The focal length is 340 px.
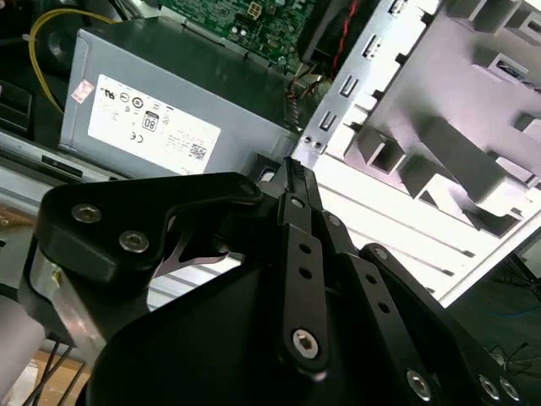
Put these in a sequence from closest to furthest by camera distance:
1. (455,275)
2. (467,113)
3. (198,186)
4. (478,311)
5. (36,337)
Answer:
(198,186) → (467,113) → (36,337) → (455,275) → (478,311)

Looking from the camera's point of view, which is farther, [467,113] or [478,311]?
[478,311]

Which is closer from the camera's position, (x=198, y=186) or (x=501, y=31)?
(x=198, y=186)

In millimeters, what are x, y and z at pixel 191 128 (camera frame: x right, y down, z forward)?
(-49, -45, 213)

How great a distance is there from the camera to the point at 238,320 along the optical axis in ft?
0.239

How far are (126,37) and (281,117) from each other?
0.109m

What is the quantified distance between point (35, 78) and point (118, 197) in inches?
12.18

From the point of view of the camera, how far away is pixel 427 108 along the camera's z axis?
348 millimetres

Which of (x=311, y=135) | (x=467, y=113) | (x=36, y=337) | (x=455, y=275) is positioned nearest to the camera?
(x=311, y=135)

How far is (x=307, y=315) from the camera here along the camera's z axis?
0.237 feet

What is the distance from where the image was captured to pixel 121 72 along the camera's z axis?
19.6 centimetres

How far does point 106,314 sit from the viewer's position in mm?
70

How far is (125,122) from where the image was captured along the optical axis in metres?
0.212

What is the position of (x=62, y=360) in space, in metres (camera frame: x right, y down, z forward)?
(-0.306, 0.237, 0.490)

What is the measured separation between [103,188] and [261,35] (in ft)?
0.894

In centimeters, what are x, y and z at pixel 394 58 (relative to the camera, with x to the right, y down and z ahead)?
(12.4, -14.0, 33.0)

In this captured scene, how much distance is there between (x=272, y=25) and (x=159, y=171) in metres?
0.178

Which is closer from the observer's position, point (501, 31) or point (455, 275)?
point (501, 31)

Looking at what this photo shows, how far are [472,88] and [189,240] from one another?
0.346m

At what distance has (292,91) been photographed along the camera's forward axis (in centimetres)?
27.8

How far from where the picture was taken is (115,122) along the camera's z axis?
0.212 m

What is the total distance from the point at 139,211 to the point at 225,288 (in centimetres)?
2.9

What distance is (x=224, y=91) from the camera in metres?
0.213
